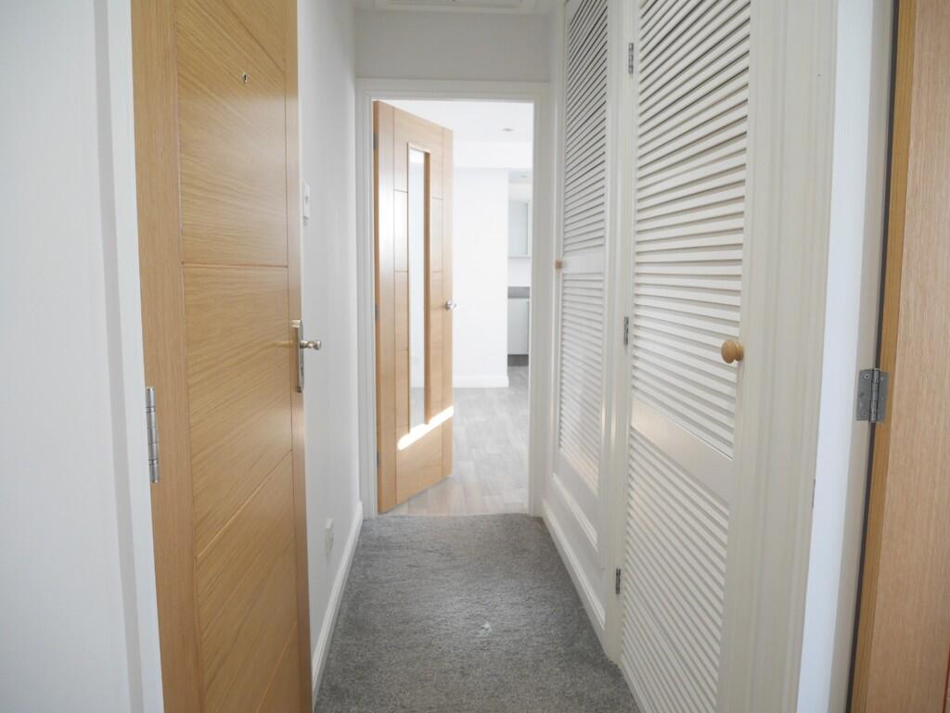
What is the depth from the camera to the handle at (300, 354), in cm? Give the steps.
Opposite edges: (297, 319), (302, 393)
Real size parallel to the image plane ≈ 15.8 cm
Size in pixels = √((302 − 297)² + (393 − 319)²) = 74 px
Focal length ≈ 660 px
Depth = focal length × real size / size in pixels = 660 × 15.8 / 74 = 140.9 cm
